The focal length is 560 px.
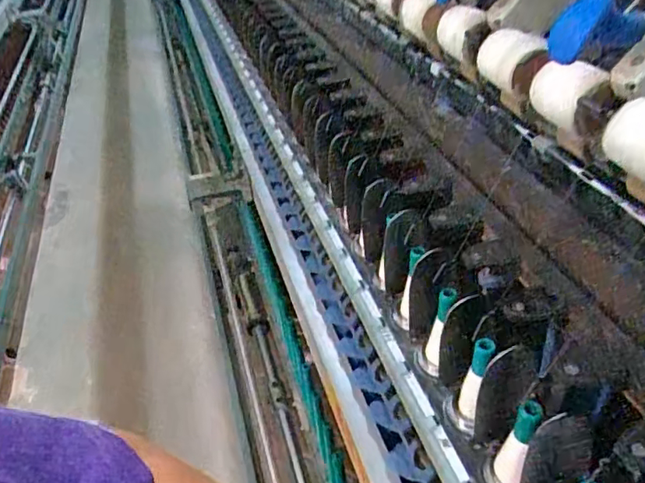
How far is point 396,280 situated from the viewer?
0.68m

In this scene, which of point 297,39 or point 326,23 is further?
point 297,39

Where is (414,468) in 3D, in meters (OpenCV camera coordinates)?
(0.119, 0.295, 0.727)

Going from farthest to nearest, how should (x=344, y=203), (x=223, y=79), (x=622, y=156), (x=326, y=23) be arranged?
(x=223, y=79) > (x=326, y=23) > (x=344, y=203) > (x=622, y=156)

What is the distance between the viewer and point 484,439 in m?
0.51

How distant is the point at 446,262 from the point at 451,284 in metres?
0.02

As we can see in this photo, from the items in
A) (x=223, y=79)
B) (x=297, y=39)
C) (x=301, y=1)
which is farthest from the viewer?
(x=223, y=79)

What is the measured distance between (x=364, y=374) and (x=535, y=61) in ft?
1.96

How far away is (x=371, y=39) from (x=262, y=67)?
1.691ft

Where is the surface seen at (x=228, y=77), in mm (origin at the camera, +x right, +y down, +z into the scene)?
(-356, -622, 2122)

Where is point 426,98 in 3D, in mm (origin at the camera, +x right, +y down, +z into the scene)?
(123, -170, 664)

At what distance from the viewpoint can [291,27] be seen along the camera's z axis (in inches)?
45.53

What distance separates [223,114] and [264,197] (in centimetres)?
89.2

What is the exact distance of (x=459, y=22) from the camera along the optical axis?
0.47 m

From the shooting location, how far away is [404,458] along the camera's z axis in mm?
745

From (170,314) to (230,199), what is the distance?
2.305ft

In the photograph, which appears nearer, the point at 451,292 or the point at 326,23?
the point at 451,292

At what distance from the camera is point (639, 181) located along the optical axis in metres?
0.33

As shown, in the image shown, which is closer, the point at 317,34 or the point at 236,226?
the point at 317,34

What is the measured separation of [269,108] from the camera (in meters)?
1.20

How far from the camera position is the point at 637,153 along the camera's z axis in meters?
0.32

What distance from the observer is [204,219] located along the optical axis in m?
1.78

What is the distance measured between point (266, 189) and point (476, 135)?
999 mm
